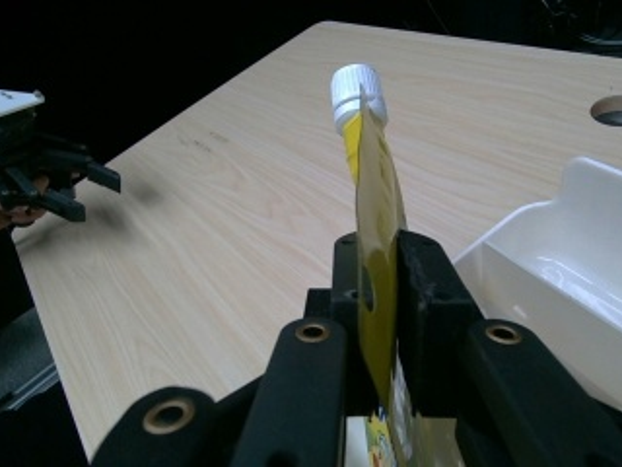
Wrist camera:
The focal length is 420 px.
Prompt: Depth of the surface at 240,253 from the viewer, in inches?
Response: 16.3 inches

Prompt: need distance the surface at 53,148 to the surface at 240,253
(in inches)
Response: 10.5 inches

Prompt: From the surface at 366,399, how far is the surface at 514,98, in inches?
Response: 17.4 inches

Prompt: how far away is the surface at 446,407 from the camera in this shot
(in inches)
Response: 3.0 inches

